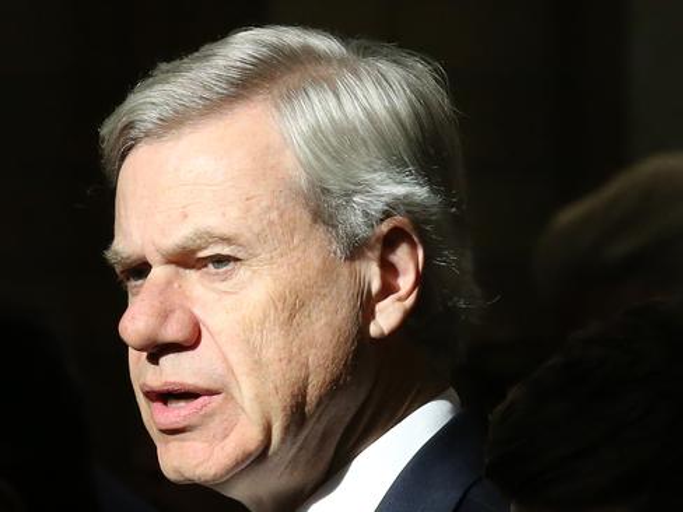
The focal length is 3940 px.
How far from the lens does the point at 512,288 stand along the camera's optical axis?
25.0 ft

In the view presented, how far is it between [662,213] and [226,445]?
7.43 ft

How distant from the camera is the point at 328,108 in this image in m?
5.18

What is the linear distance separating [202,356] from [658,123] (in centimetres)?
268

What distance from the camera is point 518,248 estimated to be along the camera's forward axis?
7752 mm

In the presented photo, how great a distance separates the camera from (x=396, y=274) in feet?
17.4

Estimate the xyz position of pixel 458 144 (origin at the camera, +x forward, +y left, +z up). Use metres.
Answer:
(5.59, -0.17, 0.16)

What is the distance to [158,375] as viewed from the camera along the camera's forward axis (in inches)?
206

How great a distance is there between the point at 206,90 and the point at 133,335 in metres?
0.34

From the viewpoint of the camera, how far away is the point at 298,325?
5136 mm

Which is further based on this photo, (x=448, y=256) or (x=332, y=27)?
(x=332, y=27)

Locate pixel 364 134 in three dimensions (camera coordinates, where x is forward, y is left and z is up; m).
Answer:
(5.20, -0.03, 0.16)

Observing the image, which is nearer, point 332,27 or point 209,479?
point 209,479

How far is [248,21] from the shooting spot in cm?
741

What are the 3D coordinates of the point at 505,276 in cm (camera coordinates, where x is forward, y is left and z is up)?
(770, -32, -4)

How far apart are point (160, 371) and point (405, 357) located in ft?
1.22

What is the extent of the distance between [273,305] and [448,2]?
109 inches

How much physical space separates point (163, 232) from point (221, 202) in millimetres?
104

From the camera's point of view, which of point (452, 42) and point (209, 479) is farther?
point (452, 42)

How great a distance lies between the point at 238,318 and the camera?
5136 millimetres

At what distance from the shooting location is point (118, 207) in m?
5.40
